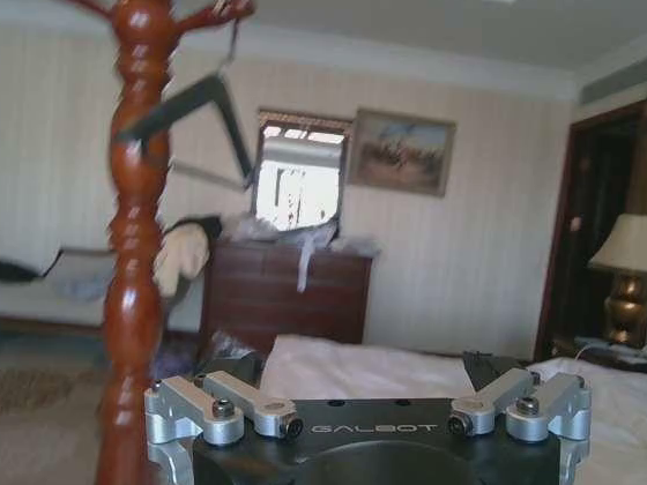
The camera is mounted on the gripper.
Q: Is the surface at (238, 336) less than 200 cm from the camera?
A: no
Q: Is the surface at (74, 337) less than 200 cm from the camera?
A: no
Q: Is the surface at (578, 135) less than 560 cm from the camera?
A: yes
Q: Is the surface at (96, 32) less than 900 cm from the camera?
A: yes
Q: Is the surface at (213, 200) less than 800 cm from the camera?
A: yes
